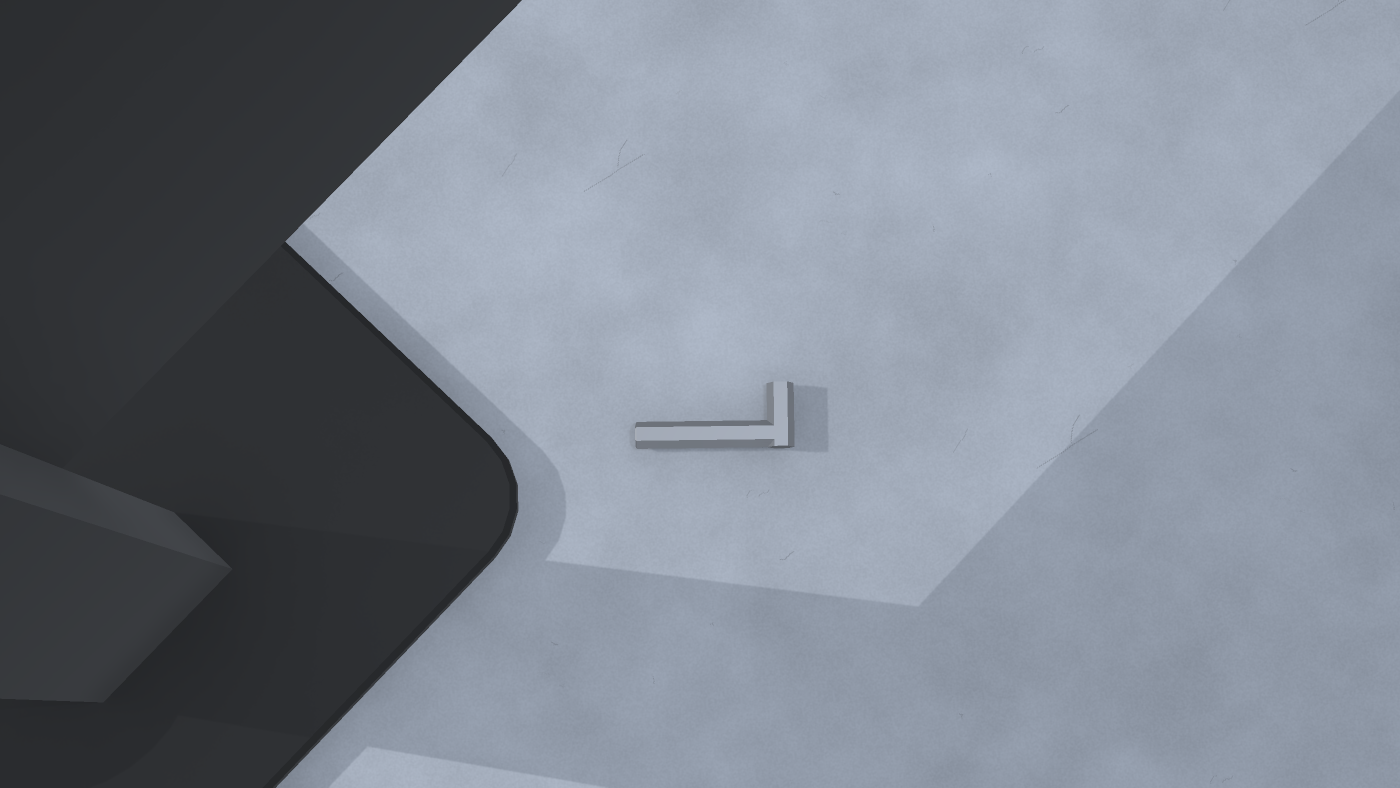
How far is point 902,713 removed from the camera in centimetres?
75.6

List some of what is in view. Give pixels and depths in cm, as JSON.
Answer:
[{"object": "hex key", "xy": [727, 431], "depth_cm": 76.0}]

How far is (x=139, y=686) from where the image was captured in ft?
2.46

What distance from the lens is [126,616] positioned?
2.251 feet

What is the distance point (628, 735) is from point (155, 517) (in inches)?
6.21

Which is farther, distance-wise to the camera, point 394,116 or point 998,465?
point 998,465

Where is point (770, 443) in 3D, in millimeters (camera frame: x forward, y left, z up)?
(762, -22, -15)

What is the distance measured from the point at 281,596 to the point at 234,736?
44mm

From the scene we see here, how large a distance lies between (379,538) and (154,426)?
0.253ft

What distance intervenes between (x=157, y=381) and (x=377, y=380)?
6.7 cm

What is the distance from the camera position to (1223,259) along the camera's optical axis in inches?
30.46

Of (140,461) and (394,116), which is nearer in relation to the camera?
(394,116)

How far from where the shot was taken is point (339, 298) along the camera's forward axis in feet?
2.51

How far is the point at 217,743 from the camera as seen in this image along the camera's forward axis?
0.75m

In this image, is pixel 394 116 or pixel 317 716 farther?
pixel 317 716

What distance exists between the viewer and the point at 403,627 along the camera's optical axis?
750 millimetres

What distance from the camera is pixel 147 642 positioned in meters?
0.73

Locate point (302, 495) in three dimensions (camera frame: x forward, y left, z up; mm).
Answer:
(756, 120, -31)
